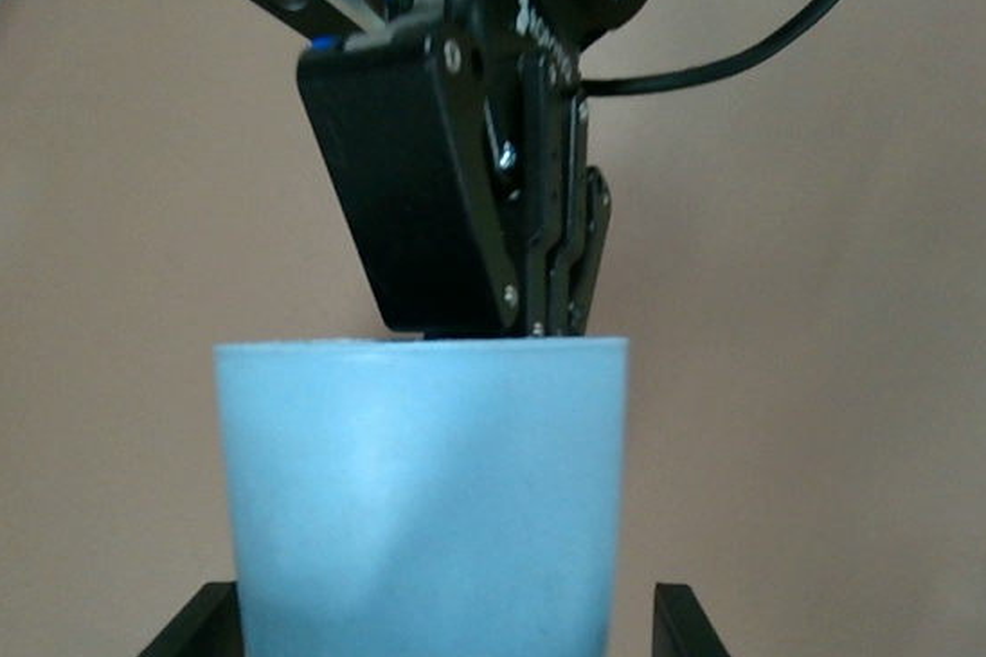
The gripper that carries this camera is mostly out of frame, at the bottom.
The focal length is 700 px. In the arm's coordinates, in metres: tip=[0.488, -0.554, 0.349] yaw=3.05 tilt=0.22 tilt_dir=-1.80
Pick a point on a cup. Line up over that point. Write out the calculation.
Cup: at (423, 555)
Where the gripper would land: (447, 626)
Gap right in the image ≈ -0.002 m
Gap up in the image ≈ 0.023 m
Image right, in the arm's axes = (cos(yaw), sin(yaw)) = (cos(3.05), sin(3.05)) = (-0.996, 0.091)
Image up, in the arm's axes = (-sin(yaw), cos(yaw)) = (-0.091, -0.996)
Move = gap right × image right + gap up × image up = -0.002 × (-0.996, 0.091) + 0.023 × (-0.091, -0.996) = (0.000, -0.023) m
Goal = tip + move = (0.488, -0.554) + (0.000, -0.023) = (0.488, -0.577) m
Distance to move = √(0.000² + (-0.023)²) = 0.023 m
Lined up before moving (within 0.02 m)? 0.023 ≥ 0.02, so no
